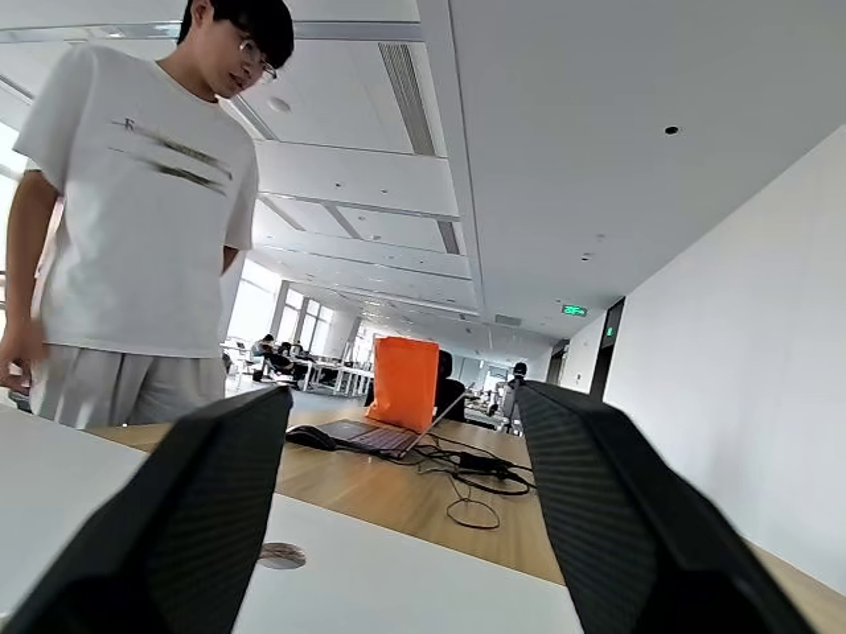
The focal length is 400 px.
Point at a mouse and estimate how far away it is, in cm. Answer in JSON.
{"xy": [309, 436], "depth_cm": 74.0}
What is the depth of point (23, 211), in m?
0.77
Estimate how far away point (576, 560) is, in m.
0.07
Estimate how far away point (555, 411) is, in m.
0.08
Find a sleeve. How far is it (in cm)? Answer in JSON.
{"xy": [45, 139], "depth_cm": 75.9}
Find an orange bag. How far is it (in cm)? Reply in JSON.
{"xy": [394, 355], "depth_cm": 122.6}
